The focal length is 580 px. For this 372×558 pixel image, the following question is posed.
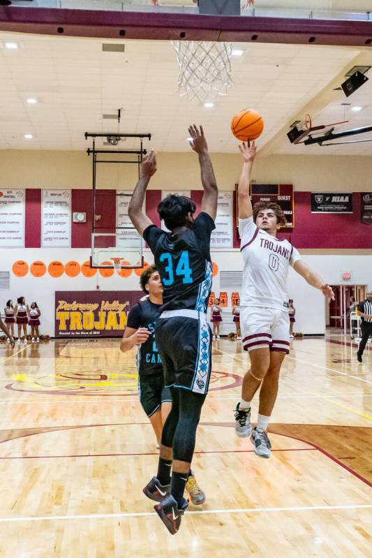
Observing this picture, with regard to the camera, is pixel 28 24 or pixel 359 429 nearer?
pixel 28 24

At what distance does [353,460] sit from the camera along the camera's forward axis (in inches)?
212

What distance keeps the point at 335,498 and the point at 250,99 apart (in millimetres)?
14800

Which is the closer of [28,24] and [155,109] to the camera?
[28,24]

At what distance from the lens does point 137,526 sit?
3838 millimetres

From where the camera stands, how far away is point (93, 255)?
2091 centimetres

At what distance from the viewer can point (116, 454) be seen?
5.66 metres

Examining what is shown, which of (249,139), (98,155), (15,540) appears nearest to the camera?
(15,540)

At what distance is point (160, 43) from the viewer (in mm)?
13312

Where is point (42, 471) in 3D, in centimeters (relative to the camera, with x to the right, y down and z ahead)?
(-125, 167, 509)

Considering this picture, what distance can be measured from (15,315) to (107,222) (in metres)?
5.10

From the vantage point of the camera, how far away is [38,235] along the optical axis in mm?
23391

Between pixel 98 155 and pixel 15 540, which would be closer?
pixel 15 540

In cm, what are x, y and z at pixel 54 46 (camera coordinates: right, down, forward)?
(-308, -542, 1363)

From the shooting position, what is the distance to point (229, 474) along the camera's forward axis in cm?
496

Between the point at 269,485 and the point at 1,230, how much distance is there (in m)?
20.7

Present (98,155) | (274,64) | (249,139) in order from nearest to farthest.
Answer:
(249,139) < (274,64) < (98,155)

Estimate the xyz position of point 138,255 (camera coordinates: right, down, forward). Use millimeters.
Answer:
(-1700, -850, 20953)

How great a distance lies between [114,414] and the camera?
790 centimetres

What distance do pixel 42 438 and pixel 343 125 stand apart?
700 inches

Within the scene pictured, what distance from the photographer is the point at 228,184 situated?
79.1ft

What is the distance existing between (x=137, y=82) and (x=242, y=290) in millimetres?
12490

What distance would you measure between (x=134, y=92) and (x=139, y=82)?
0.87 metres
